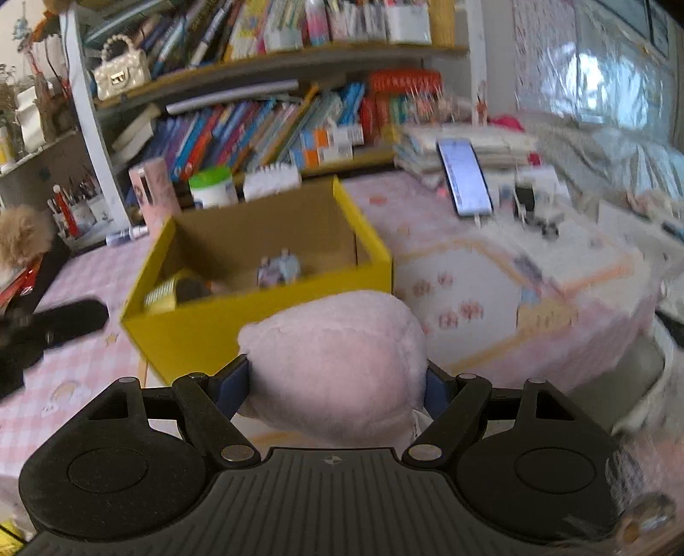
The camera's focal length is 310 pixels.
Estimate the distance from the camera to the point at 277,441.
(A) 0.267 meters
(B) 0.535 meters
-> A
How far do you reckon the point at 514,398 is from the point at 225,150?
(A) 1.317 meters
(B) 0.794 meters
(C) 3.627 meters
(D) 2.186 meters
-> B
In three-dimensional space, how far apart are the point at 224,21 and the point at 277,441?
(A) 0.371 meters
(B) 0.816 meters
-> B
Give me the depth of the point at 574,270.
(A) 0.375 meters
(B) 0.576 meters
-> A
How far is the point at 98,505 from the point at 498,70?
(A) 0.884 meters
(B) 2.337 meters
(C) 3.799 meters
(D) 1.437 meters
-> D
